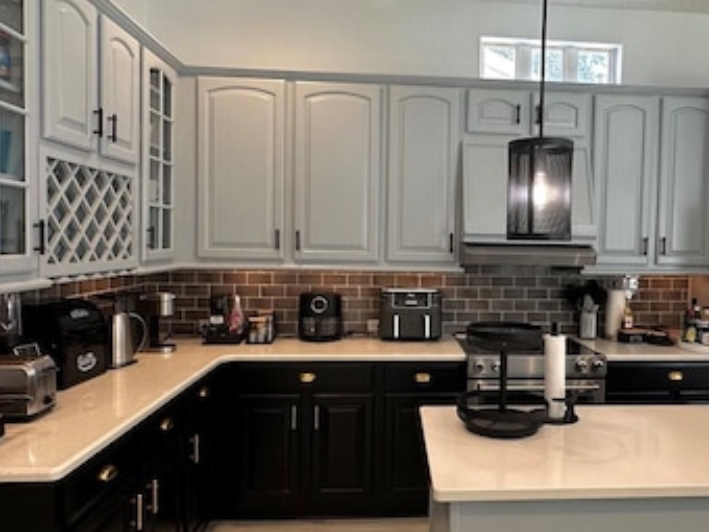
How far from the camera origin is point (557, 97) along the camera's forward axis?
345 centimetres

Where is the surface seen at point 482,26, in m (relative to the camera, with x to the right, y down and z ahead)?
(0.82, -1.50, 3.71)

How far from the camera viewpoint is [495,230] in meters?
3.37

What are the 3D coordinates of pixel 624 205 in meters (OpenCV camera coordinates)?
(1.64, -0.37, 3.46)

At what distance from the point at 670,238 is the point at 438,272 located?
1.43 m

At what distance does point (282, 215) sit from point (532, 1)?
2015 mm

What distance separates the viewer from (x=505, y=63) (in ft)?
12.4

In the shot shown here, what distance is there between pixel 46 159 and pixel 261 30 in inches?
78.4

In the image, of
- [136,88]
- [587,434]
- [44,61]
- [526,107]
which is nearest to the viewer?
[587,434]

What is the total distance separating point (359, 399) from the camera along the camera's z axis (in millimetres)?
3280

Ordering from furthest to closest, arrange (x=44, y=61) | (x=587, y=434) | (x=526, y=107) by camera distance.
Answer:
1. (x=526, y=107)
2. (x=44, y=61)
3. (x=587, y=434)

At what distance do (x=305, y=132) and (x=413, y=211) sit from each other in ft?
2.51

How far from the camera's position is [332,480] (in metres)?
3.31

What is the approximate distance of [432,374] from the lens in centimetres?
326

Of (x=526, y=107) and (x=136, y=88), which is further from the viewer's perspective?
(x=526, y=107)

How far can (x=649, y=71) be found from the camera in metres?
3.68

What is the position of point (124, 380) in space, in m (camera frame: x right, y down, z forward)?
(-0.95, 0.49, 2.76)

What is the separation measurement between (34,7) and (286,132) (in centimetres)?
160

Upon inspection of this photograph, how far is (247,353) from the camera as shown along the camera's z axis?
334 centimetres

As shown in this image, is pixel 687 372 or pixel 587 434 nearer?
pixel 587 434

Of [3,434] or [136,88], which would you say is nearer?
[3,434]

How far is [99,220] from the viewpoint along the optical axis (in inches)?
103

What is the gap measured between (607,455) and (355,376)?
5.82 ft
